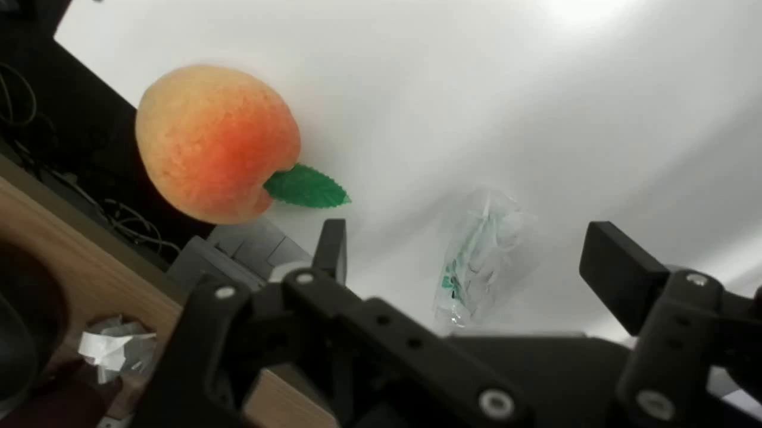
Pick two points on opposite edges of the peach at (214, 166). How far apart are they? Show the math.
True size ≈ 8.3 cm
Opposite edges: (166, 200), (292, 114)
Size in pixels = √((292 − 166)² + (200 − 114)²) = 153 px
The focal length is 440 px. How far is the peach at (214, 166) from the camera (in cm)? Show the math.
Depth = focal length × true size ÷ size in pixels = 440 × 8.3 ÷ 153 = 23.9 cm
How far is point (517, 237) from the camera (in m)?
0.267
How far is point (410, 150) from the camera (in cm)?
25.8
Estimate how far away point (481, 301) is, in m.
0.286
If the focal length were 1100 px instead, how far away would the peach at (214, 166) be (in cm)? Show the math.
Depth = focal length × true size ÷ size in pixels = 1100 × 8.3 ÷ 153 = 59.7 cm
